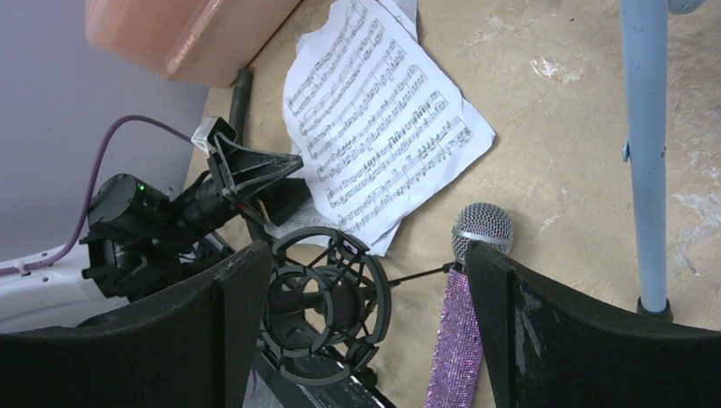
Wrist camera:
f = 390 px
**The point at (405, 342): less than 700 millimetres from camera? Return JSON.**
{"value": true}

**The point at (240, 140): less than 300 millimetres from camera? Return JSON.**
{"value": false}

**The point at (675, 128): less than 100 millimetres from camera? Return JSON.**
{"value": false}

